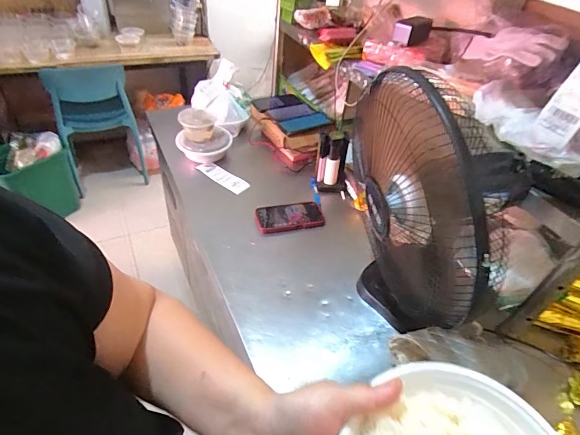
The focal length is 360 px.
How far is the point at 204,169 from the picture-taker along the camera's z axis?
103.7cm

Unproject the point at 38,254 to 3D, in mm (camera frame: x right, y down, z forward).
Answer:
(-169, 25, 243)

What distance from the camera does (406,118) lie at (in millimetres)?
445

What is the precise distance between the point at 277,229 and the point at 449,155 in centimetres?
54.1

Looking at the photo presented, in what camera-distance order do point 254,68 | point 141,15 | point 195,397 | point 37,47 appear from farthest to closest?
point 254,68 > point 141,15 > point 37,47 > point 195,397

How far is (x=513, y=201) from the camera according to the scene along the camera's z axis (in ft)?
1.85

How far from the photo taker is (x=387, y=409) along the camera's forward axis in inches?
11.20

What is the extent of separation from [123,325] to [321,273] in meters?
0.54

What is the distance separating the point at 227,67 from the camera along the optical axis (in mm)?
1118

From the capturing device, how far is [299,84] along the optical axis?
1235 mm

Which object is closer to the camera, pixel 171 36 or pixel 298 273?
pixel 298 273

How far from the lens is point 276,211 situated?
91.8 cm

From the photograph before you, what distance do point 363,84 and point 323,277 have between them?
485mm

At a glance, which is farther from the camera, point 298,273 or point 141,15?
point 141,15

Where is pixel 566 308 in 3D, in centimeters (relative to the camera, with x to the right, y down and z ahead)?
(54.6, 18.0, 71.4)

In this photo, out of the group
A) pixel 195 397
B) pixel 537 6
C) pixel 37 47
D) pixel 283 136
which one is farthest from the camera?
pixel 37 47

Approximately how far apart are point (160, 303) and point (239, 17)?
66.46 inches

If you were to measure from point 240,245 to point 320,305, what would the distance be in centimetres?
23.4

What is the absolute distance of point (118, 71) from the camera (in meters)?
1.54

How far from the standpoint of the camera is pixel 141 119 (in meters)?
1.84

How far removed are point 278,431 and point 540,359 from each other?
0.64m

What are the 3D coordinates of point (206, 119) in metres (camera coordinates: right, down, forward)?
(-0.234, -0.276, 1.016)

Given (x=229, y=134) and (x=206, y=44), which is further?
(x=206, y=44)
